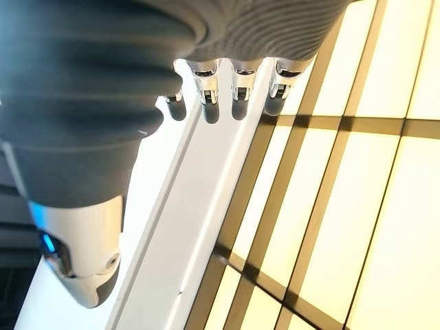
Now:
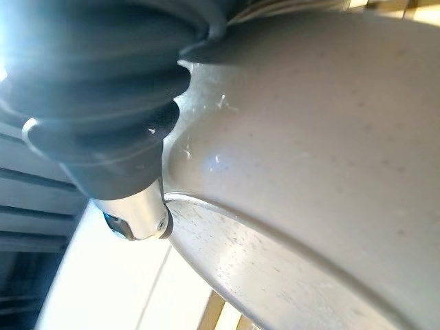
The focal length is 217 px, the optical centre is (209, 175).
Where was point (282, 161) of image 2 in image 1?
out of view
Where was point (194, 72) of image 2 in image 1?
out of view
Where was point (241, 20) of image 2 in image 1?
out of view
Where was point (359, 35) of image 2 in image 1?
out of view
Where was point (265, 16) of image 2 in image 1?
out of view
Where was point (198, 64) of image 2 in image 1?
out of view
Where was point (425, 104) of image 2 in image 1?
out of view
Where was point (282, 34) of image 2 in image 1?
out of view
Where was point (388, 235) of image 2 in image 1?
out of view
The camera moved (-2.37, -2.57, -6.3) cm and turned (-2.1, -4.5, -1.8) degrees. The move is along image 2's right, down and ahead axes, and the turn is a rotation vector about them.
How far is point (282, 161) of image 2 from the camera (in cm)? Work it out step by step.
Same point in image 1: out of view, so can't triangulate
Estimated depth ≈ 7.5 cm
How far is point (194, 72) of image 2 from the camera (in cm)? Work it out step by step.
Same point in image 1: out of view, so can't triangulate
Estimated depth ≈ 9.7 cm
